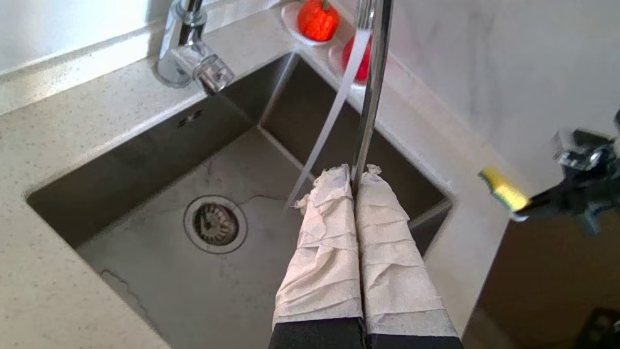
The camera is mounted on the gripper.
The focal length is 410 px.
### 200 cm — is pixel 223,263 closer than that to the camera? Yes or no?
yes

### Can you estimate how far pixel 209,169 is from pixel 182,322? Round it.
31 cm

### distance from camera to pixel 4,68? Round it.
44 cm

### What's the distance from my viewpoint to pixel 536,204? Round it.
58 cm

### Find the distance between pixel 182,322 and the camera. Round it.
65 cm

### What's the z-distance of pixel 209,169 from the camera? Round it.
83 cm

### How long would a straight line from pixel 223,263 to pixel 4,68 be? Round it.
44 cm

### Depth reading at pixel 502,133? Round it.
77 cm

